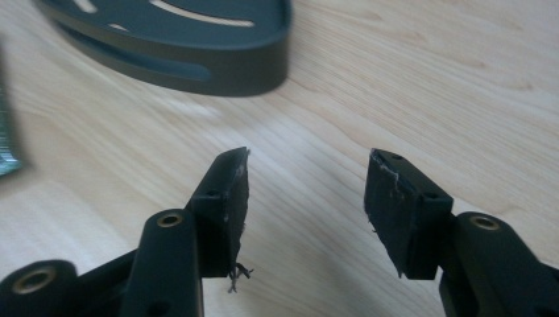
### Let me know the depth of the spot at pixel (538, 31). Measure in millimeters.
Approx. 227 mm

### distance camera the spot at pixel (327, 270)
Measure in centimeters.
Approx. 14.2 cm

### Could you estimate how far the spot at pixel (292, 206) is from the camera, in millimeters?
Approx. 156 mm

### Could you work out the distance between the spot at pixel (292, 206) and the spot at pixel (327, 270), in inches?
Approx. 1.4 in

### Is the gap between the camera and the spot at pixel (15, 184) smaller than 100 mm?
No

